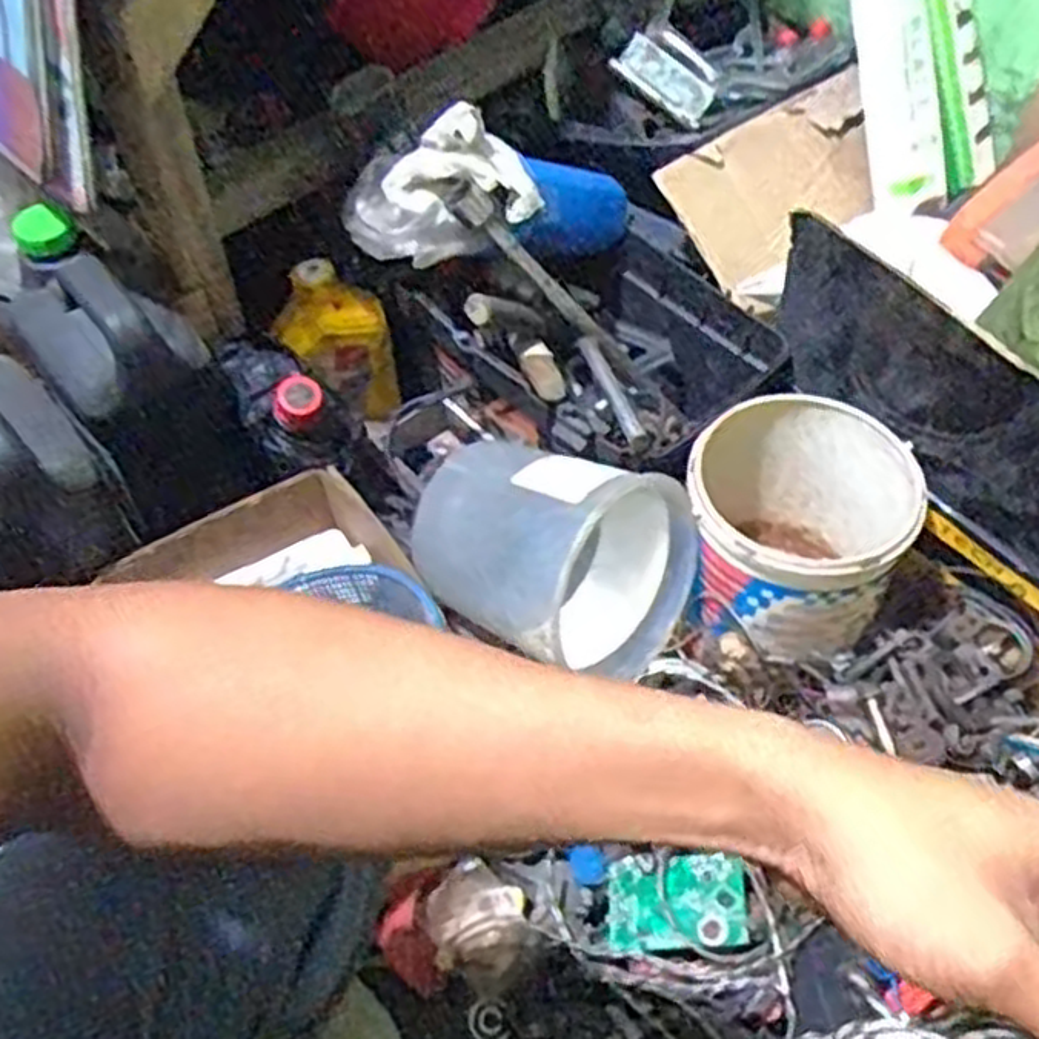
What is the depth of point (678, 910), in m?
0.745
